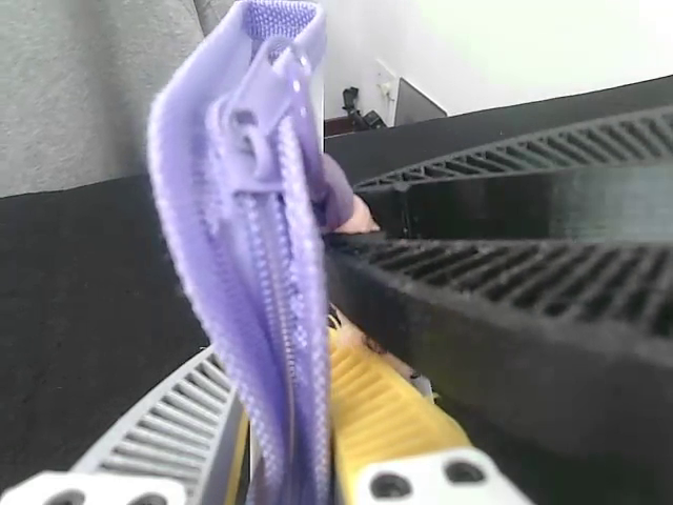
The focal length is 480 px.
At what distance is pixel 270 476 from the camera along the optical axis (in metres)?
0.090

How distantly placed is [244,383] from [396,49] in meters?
1.199

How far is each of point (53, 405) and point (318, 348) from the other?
0.276 meters

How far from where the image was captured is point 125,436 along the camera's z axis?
85 millimetres

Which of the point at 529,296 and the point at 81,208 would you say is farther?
the point at 81,208

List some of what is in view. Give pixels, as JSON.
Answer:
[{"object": "zipper slider", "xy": [244, 126]}]

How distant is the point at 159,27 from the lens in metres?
0.449

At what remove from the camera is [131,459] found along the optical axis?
77 mm

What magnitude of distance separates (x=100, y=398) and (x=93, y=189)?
0.248m

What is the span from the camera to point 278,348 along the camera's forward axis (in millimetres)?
86

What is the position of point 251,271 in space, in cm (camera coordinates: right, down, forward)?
(-1.3, 0.4, 8.5)

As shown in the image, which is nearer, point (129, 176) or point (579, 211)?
point (579, 211)

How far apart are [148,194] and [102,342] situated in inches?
7.04

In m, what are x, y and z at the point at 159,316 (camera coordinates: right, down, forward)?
(-0.119, 0.050, 0.343)

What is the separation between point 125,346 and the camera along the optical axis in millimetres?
323

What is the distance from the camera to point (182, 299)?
35.4cm

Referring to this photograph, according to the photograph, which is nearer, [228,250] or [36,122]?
[228,250]

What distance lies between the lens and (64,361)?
0.315 metres
